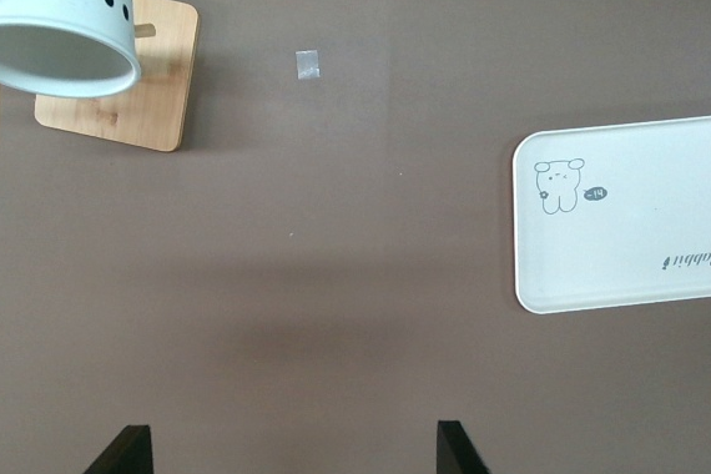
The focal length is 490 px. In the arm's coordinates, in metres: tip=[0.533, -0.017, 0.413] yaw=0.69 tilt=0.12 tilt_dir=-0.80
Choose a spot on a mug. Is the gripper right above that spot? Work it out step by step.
Mug: pixel (43, 49)
Going straight down, the gripper lands at: (315, 231)
Offset right in the picture ≈ -0.163 m
Offset up in the picture ≈ 0.161 m
Picture right, in the arm's axes = (cos(yaw), sin(yaw)) = (cos(0.69), sin(0.69)) = (0.771, 0.637)
Picture up, in the arm's axes = (-sin(yaw), cos(yaw)) = (-0.637, 0.771)
Move = offset right × picture right + offset up × picture up = -0.163 × (0.771, 0.637) + 0.161 × (-0.637, 0.771) = (-0.228, 0.020) m
Goal = tip + move = (0.533, -0.017) + (-0.228, 0.020) = (0.305, 0.003) m
Length of the move = √((-0.228)² + 0.020²) = 0.229 m
Lined up (within 0.02 m)? 0.229 ≥ 0.02, so no
